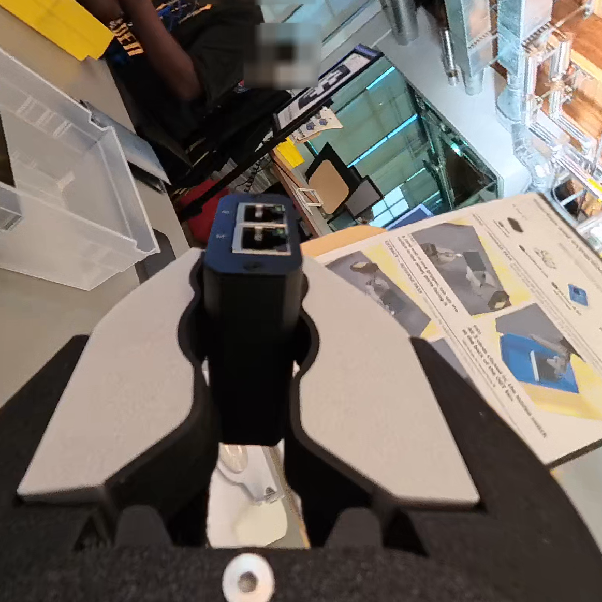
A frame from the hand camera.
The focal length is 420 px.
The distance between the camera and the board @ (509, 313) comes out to 48 cm.
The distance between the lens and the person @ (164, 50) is 110 cm.
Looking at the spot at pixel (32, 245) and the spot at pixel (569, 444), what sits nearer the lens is the spot at pixel (32, 245).
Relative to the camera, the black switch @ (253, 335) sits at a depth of 9 cm.
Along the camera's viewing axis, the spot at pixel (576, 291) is 51 cm out.
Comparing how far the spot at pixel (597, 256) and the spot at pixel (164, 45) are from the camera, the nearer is the spot at pixel (597, 256).
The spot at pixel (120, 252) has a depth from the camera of 41 cm.
